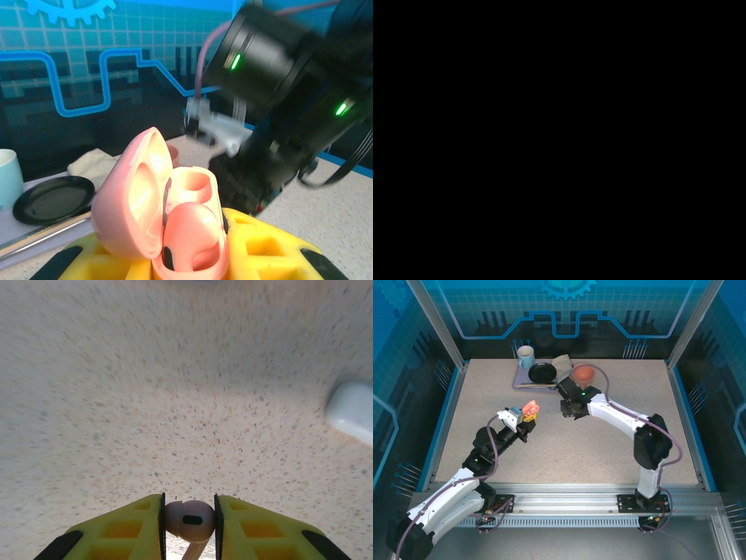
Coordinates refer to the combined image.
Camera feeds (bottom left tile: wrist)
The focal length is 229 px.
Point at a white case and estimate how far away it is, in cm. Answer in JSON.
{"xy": [351, 413], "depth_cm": 18.6}
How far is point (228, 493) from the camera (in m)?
0.215
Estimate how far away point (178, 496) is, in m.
0.220
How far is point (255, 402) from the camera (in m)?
0.215
